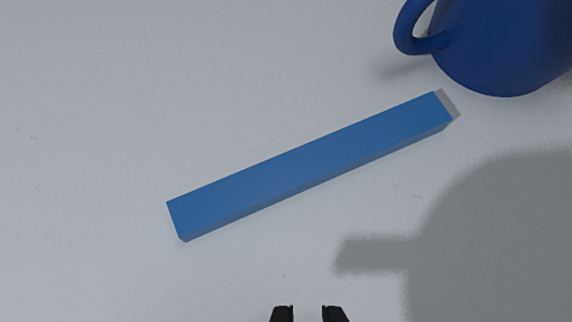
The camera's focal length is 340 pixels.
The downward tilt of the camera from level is 66°.
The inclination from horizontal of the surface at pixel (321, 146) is 0°.
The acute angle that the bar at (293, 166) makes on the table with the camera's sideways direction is 25°.
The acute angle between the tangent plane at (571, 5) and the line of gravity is 0°.
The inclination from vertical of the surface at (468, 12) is 4°.
